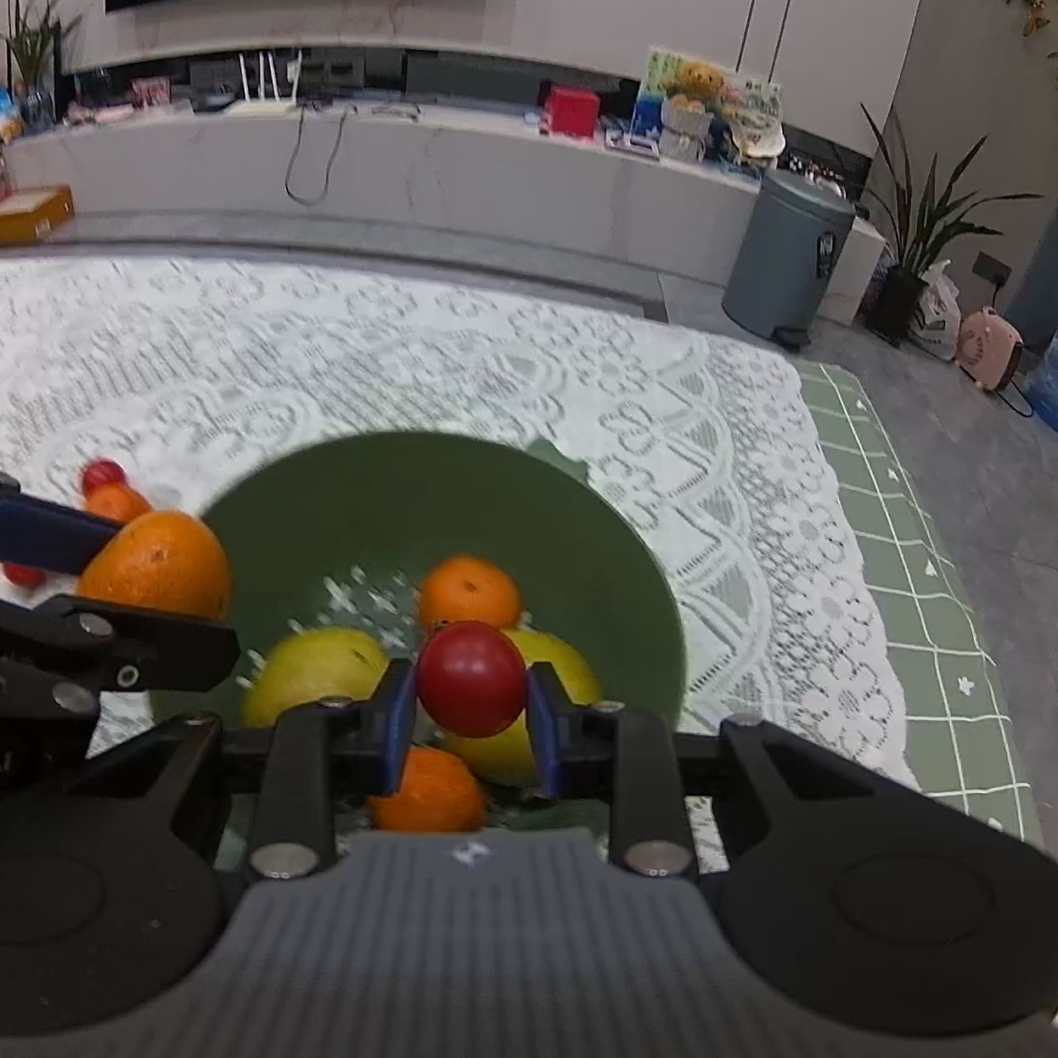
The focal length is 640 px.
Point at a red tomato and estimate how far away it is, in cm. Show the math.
Pixel: (470, 672)
Endpoints: (470, 621), (470, 737)
Apparent span = 737 - 621 = 116 px
Real span ≈ 2.6 cm
Depth = focal length × real span / apparent span = 640 × 2.6 / 116 = 14.3 cm
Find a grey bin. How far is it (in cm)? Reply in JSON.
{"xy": [801, 224], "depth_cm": 121.6}
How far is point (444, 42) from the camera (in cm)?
143.1
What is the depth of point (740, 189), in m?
1.392
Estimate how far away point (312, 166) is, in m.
1.520
